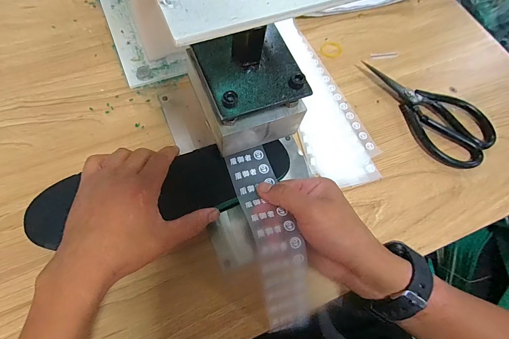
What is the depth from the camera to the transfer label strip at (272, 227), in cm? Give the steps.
Opposite edges: (250, 148), (296, 326)
Actual span across the view: about 17.5 cm
Span in pixels = sqrt((296 - 250)^2 + (326 - 148)^2) = 184 px
Focal length: about 270 px
Depth = focal length * actual span / span in pixels = 270 * 17.5 / 184 = 25.7 cm
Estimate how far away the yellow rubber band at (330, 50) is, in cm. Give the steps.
Opposite edges: (319, 49), (342, 49)
Actual span across the view: about 3.3 cm
Span in pixels = 342 - 319 = 23 px
Depth = focal length * actual span / span in pixels = 270 * 3.3 / 23 = 38.7 cm
